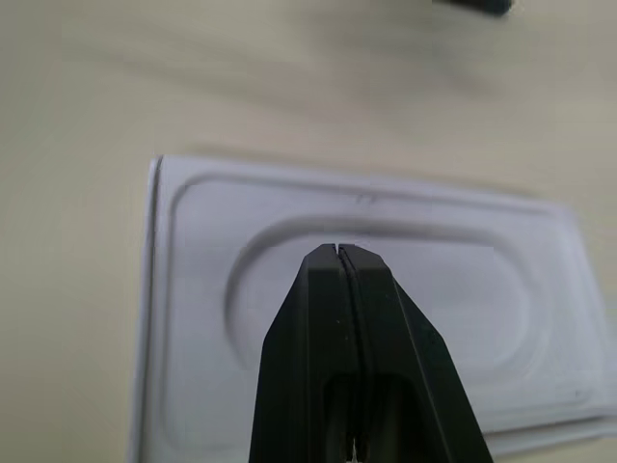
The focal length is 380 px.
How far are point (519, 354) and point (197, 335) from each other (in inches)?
4.29

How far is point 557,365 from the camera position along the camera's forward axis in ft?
0.442

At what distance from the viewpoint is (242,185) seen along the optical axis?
0.121m

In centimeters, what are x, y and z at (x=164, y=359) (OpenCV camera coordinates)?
(-3.6, 3.3, 9.9)

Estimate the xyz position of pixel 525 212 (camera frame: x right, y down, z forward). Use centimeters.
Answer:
(9.4, -0.8, 15.9)

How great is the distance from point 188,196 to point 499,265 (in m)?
0.114

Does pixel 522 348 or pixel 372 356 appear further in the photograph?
pixel 522 348

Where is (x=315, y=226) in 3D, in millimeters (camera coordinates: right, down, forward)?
(4, -2, 123)

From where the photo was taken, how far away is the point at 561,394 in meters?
0.130

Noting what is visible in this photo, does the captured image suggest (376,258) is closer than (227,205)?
Yes

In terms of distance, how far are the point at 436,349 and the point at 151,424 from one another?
7.3 centimetres

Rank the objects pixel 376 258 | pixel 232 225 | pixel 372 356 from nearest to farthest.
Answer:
1. pixel 372 356
2. pixel 376 258
3. pixel 232 225

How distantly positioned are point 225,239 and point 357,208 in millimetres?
46

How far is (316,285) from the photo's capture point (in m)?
0.071

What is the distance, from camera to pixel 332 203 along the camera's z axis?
12.7 cm

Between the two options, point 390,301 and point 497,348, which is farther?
point 497,348

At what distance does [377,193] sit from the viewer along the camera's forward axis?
0.135m

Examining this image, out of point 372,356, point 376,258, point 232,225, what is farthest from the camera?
point 232,225

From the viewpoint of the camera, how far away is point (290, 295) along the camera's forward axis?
7.5 cm

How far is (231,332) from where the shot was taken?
105mm

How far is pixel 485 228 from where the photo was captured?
145mm

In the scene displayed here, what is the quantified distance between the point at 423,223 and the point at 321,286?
78 millimetres
